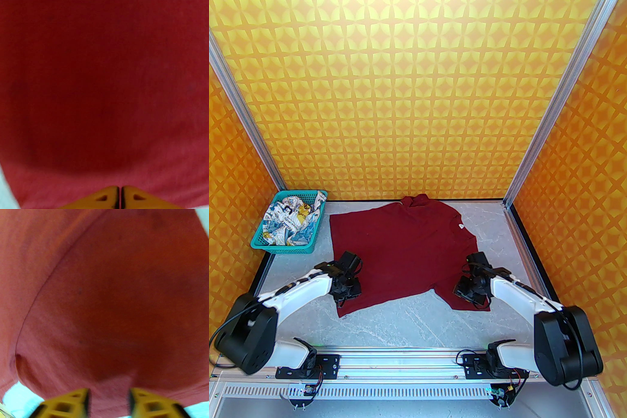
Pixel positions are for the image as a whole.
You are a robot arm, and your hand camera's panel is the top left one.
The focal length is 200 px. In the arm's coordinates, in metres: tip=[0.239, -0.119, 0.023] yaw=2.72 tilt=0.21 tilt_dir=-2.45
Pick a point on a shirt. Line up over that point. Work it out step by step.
Shirt: at (133, 49)
Going straight down, the gripper lands at: (100, 160)
Error right in the image: about 0.015 m
Error up in the image: about 0.062 m
Image right, in the arm's axes = (cos(yaw), sin(yaw)) = (cos(2.72), sin(2.72)) = (-0.912, 0.409)
Image up, in the arm's axes = (-sin(yaw), cos(yaw)) = (-0.409, -0.912)
Move = error right * image right + error up * image up = 0.015 * (-0.912, 0.409) + 0.062 * (-0.409, -0.912) = (-0.039, -0.050) m
New position = tip + move = (0.239, -0.119) + (-0.039, -0.050) = (0.200, -0.169) m
Length of the move = sqrt((-0.039)^2 + (-0.050)^2) = 0.063 m
Lined up before moving (within 0.02 m)? 0.063 >= 0.02, so no
